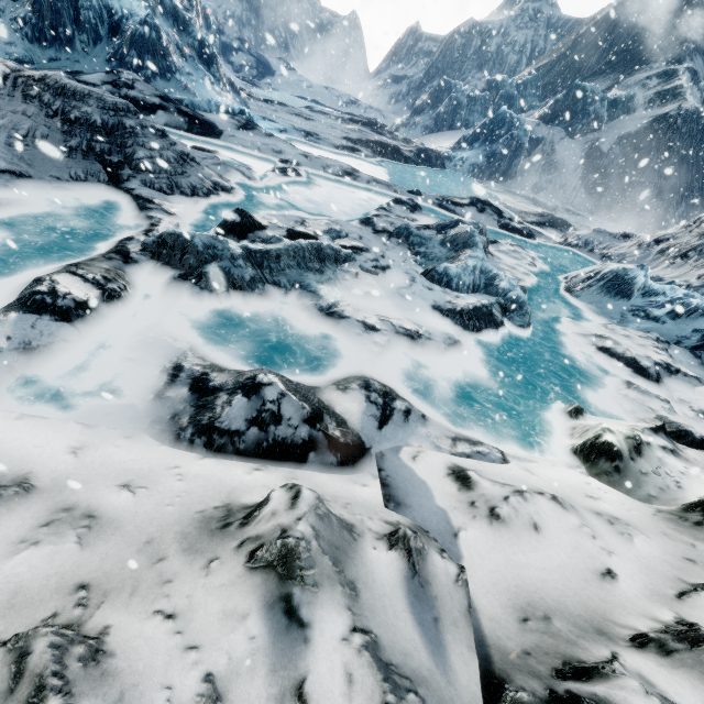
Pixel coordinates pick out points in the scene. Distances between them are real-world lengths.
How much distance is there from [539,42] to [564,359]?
103 meters

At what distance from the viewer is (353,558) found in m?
2.40

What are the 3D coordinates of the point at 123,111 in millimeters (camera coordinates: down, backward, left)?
(-5948, -8711, 5648)

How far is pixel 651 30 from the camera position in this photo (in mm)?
42375

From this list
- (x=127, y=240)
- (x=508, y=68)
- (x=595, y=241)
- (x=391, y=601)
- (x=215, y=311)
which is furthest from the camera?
(x=508, y=68)

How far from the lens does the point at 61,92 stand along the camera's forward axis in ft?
27.6

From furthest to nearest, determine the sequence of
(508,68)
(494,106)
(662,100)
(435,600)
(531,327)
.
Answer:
(508,68), (494,106), (662,100), (531,327), (435,600)

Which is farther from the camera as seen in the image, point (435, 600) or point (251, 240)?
point (251, 240)

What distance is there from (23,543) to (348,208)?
521 inches

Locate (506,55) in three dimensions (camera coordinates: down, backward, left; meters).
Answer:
(-62.74, -74.50, -32.71)

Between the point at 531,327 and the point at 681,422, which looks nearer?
the point at 681,422

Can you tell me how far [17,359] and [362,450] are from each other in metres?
3.86

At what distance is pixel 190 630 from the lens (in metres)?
1.80

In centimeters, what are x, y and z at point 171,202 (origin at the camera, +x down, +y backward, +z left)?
(-345, -814, 418)

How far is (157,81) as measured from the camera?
17.4 m

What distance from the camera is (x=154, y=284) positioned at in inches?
225

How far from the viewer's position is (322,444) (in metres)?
3.78

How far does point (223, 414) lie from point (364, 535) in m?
1.84

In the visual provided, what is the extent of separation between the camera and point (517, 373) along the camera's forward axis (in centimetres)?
713

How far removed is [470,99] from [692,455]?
52735mm

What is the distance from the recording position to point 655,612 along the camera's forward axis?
265cm

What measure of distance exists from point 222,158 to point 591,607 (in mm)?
15207

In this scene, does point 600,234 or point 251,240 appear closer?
point 251,240
